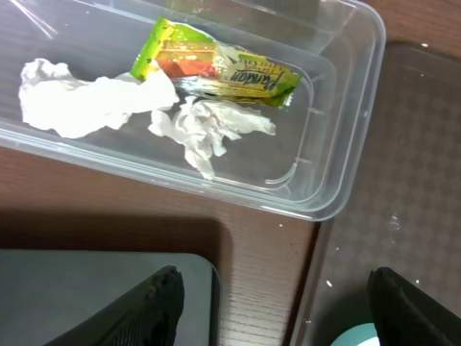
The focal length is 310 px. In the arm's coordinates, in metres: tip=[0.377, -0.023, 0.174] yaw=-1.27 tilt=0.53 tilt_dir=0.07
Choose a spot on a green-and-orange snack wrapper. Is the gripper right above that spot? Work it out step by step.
Green-and-orange snack wrapper: at (220, 72)
Spot straight below the gripper: (246, 222)
Gap right in the image ≈ -0.024 m
Gap up in the image ≈ 0.125 m
Image right, in the arm's axes = (cos(yaw), sin(yaw)) = (cos(-1.27), sin(-1.27)) = (0.296, -0.955)
Image up, in the arm's axes = (-sin(yaw), cos(yaw)) = (0.955, 0.296)
Move = gap right · image right + gap up · image up = -0.024 · (0.296, -0.955) + 0.125 · (0.955, 0.296) = (0.112, 0.060) m
Goal = tip + move = (0.377, -0.023) + (0.112, 0.060) = (0.489, 0.037) m
Length of the move = √(0.112² + 0.060²) = 0.127 m
Lined up (within 0.02 m)? 0.127 ≥ 0.02, so no
